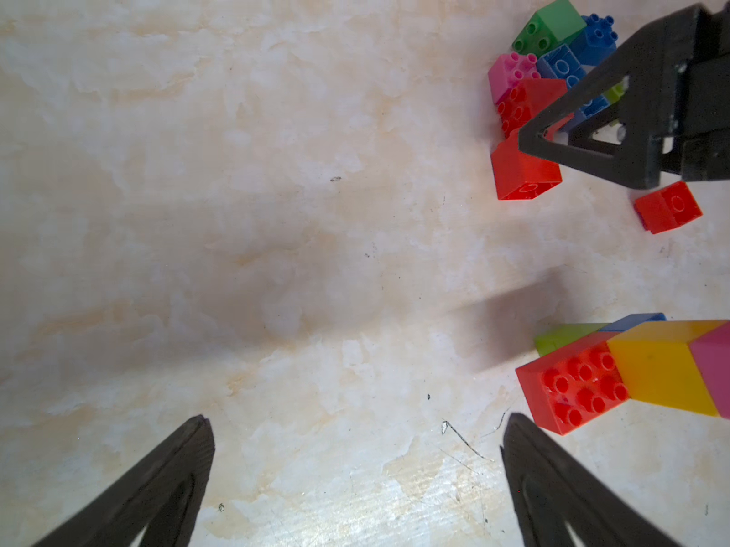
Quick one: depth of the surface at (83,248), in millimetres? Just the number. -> 183
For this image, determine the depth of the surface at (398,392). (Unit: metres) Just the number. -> 0.210
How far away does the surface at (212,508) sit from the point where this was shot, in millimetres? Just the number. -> 177
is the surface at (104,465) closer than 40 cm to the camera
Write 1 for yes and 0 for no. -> 1
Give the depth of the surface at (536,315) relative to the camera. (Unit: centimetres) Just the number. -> 24.2
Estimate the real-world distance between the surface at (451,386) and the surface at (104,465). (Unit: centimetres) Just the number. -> 21.3
